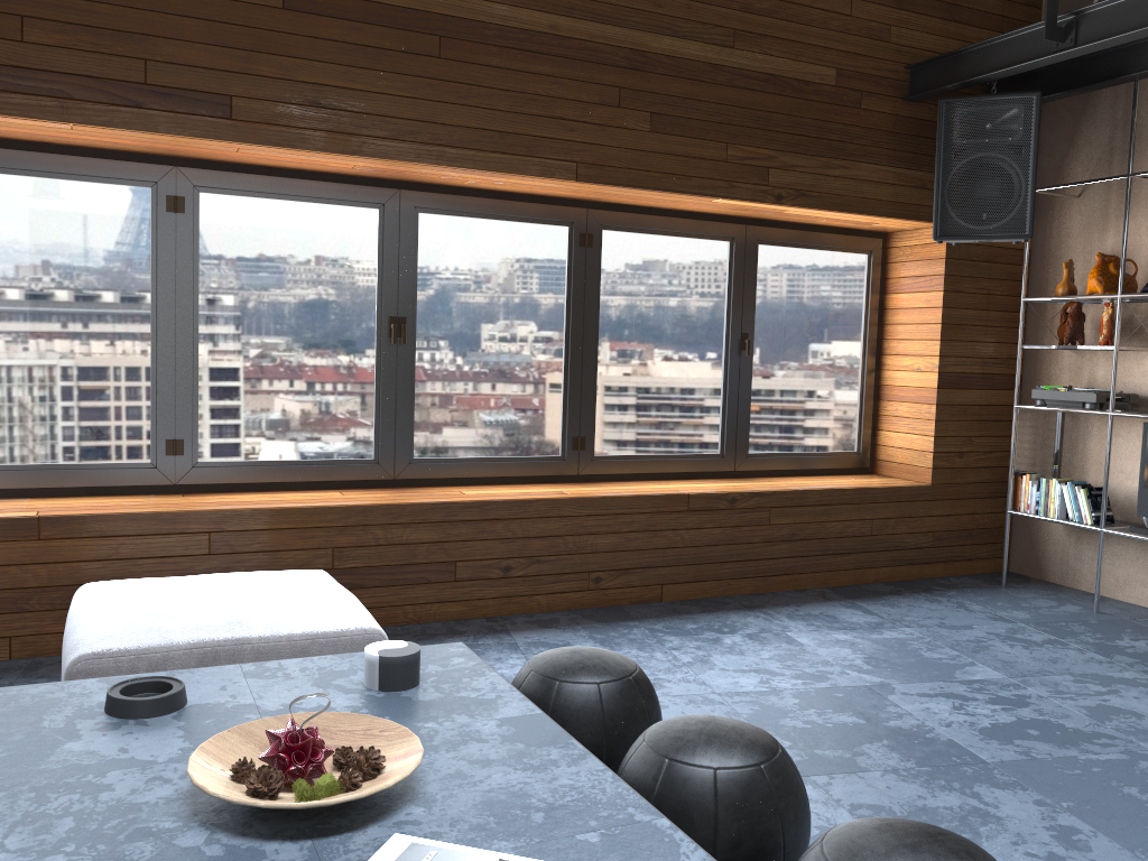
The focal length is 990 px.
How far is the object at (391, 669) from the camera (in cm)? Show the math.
Edges: (364, 664), (420, 664)
Physical size ≈ 12.8 cm
Size in pixels = 420 - 364 = 56 px
Depth = focal length × physical size / size in pixels = 990 × 12.8 / 56 = 226.3 cm
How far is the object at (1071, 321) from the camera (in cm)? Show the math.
Edges: (1071, 302), (1070, 345)
Physical size ≈ 22.5 cm
Size in pixels = √((1071 - 1070)² + (345 - 302)²) = 43 px
Depth = focal length × physical size / size in pixels = 990 × 22.5 / 43 = 518.0 cm
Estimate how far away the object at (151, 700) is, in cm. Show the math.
Edges: (105, 700), (186, 695)
Physical size ≈ 17.1 cm
Size in pixels = √((186 - 105)² + (700 - 695)²) = 81 px
Depth = focal length × physical size / size in pixels = 990 × 17.1 / 81 = 209.0 cm
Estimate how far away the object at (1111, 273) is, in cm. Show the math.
Edges: (1088, 274), (1137, 274)
Physical size ≈ 24.3 cm
Size in pixels = 1137 - 1088 = 49 px
Depth = focal length × physical size / size in pixels = 990 × 24.3 / 49 = 491.0 cm
